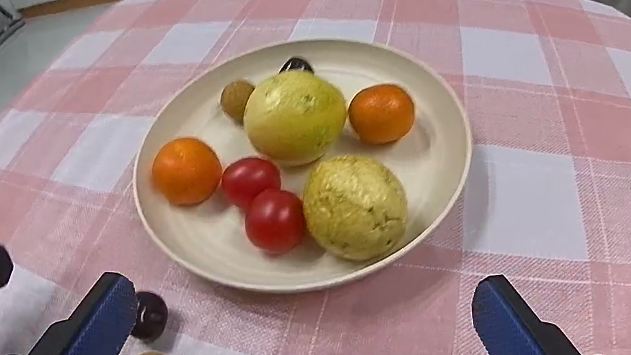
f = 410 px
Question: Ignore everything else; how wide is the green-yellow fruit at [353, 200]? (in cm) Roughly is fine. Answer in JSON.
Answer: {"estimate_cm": 5}

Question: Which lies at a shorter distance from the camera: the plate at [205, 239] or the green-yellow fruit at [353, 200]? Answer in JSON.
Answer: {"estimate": "green-yellow fruit"}

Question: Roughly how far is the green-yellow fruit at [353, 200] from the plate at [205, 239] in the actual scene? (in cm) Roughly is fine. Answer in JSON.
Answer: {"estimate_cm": 9}

